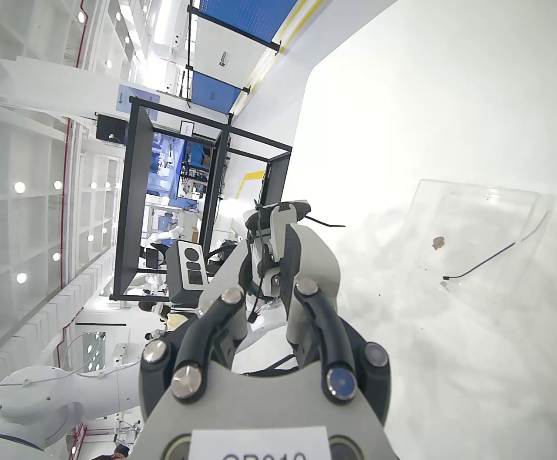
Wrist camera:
Input: Please determine whether point x=88, y=314 is closer to the camera than point x=414, y=116. Yes or no?
Output: No.
Input: Distance, point x=274, y=107 to point x=429, y=62?
Output: About 87.7 in.
Input: Is the distance from the camera to point x=274, y=107 greater than the distance to point x=375, y=438? Yes or no?
Output: Yes.
Input: What depth would a depth sensor at the camera report for point x=109, y=376?
Output: About 15.9 in.
Input: What's the depth of point x=429, y=62 in this frame?
Output: About 10.1 in.
Input: Find the distance between point x=246, y=270 and the camera.
Output: About 4.3 in.
Input: how far apart point x=246, y=270 and point x=414, y=116
Output: About 11.8 in.
